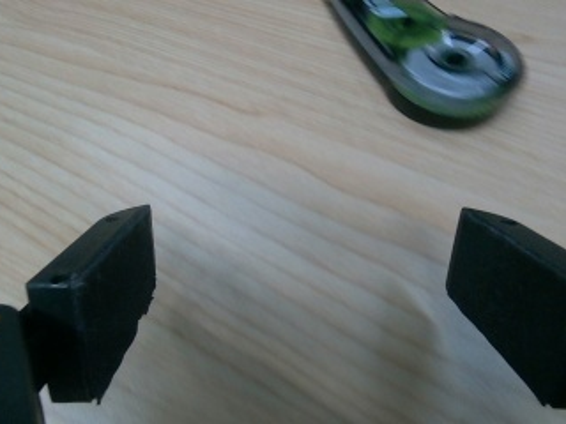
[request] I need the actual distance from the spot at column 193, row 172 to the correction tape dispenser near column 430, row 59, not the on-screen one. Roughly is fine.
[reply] Just about 4 inches.
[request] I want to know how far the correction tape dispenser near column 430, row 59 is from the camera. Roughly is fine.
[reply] 6 inches from the camera.
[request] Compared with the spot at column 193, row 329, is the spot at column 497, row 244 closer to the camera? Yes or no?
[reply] yes
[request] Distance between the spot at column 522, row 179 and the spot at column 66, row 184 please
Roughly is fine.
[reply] 6 inches or so.
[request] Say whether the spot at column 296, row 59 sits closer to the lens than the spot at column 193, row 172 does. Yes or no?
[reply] no
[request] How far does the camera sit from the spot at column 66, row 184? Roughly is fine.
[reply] Estimated at 5 inches.
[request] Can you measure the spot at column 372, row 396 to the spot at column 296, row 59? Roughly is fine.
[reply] The distance is about 5 inches.
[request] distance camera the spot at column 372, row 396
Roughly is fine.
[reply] It's 4 inches away.
